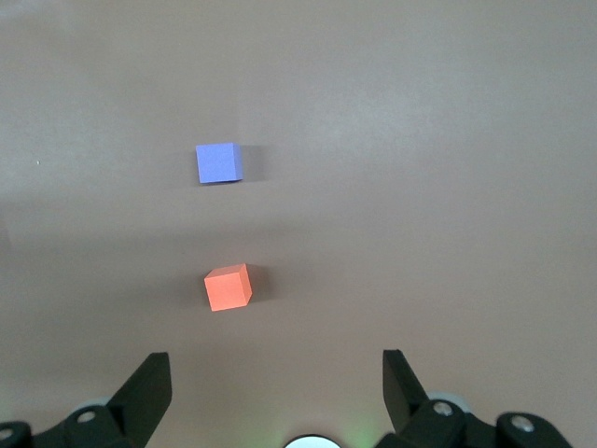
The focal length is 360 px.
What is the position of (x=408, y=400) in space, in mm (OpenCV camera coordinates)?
(34, 56, 114)

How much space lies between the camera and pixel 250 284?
677mm

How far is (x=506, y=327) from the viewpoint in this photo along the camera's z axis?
0.677 m

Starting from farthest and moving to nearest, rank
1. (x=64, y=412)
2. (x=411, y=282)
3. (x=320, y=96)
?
1. (x=64, y=412)
2. (x=411, y=282)
3. (x=320, y=96)

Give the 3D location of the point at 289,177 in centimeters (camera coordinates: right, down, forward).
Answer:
(-2.0, -8.5, 64.4)

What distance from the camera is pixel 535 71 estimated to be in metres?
0.602

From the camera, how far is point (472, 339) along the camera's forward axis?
683mm

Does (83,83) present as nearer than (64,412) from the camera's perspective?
Yes

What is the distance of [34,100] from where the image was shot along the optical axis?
2.082 feet

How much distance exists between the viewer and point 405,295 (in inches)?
26.51

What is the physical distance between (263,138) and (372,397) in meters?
0.539

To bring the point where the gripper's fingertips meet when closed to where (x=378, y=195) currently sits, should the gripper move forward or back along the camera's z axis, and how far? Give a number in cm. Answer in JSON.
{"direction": "forward", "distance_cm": 48.1}

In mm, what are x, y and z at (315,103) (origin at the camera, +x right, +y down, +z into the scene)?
(26, -211, 621)

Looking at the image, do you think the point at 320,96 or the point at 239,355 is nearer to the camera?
the point at 320,96

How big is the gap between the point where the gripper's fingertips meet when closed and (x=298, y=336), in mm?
551

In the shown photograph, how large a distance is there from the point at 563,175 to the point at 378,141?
33.2cm

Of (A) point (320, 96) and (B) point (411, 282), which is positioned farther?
(B) point (411, 282)

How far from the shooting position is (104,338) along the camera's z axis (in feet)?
2.317

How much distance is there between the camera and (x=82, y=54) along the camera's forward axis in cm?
62.0

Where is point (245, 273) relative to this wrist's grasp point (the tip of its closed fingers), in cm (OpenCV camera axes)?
(-8.9, 2.8, 49.4)

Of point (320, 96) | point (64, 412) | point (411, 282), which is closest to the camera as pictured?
point (320, 96)

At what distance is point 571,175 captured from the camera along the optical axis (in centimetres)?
62.8

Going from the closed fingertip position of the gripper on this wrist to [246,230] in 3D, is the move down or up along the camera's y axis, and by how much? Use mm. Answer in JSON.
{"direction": "up", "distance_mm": 51}

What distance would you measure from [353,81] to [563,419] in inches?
30.12

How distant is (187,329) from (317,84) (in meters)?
0.514

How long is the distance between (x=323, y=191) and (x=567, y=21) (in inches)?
19.16

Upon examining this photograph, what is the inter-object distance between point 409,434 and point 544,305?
720 mm
